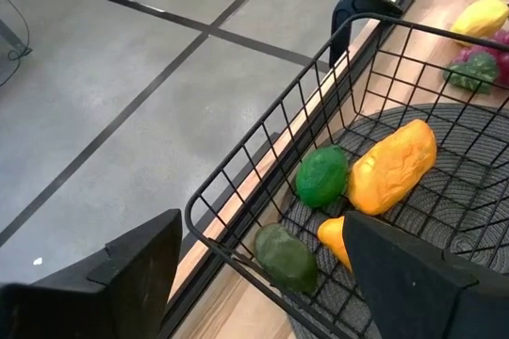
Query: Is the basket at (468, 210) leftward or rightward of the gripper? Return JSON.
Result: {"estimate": "right"}
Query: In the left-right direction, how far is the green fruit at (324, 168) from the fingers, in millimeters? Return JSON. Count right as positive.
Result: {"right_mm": 75}
